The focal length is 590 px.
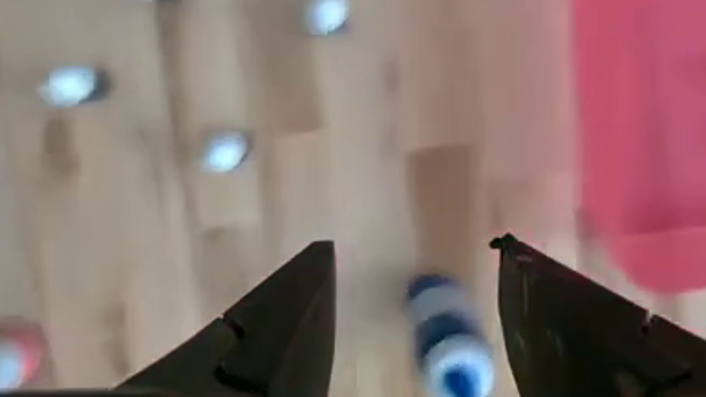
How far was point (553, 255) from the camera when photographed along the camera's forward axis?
34.4 centimetres

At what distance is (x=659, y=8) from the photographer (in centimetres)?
31.8

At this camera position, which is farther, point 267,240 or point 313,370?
point 267,240

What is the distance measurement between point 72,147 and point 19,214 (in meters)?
0.051

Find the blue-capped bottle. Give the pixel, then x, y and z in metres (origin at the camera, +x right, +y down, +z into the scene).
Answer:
(447, 341), at (0.042, 0.063, 0.265)

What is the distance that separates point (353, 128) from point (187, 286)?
0.134 meters

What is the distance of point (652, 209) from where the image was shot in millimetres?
338

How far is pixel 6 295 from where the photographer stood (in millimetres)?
354

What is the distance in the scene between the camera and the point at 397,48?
1.065 ft

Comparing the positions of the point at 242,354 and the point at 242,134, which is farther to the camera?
the point at 242,134

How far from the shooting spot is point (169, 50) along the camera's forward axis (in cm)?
32.7

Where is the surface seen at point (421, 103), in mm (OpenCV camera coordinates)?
(39, -54, 330)

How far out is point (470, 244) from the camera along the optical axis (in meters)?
0.344

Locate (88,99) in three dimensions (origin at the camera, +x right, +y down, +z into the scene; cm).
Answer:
(-14.9, -5.6, 33.3)

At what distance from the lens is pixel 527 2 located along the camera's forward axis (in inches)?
12.56

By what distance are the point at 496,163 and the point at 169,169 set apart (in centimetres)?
18.7

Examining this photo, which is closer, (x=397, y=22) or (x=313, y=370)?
(x=313, y=370)
